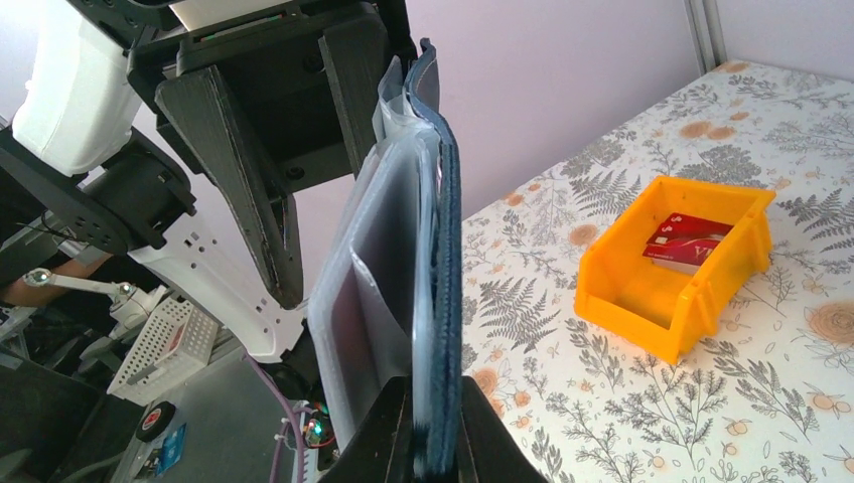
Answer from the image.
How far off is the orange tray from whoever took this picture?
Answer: Maybe 0.464 m.
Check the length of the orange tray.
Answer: Probably 0.183 m.
